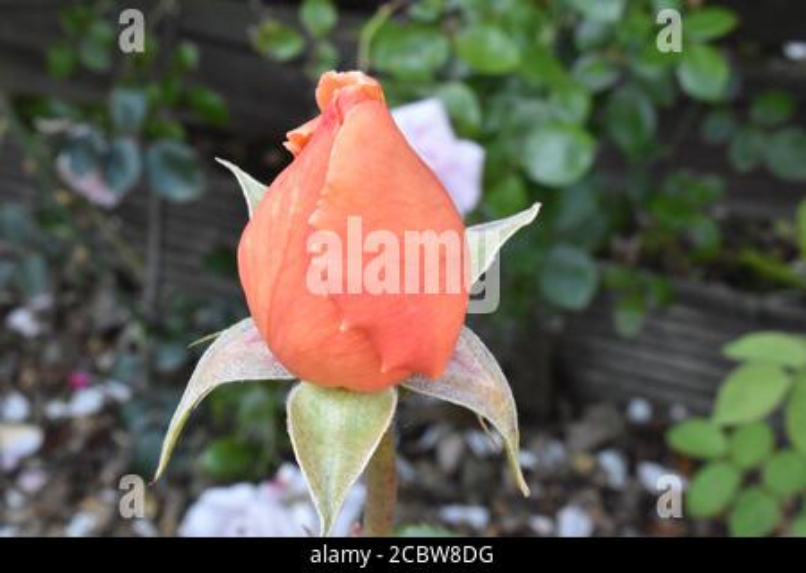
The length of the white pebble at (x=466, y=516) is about 1.9 cm.
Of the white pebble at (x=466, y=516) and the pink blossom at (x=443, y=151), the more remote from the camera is the white pebble.
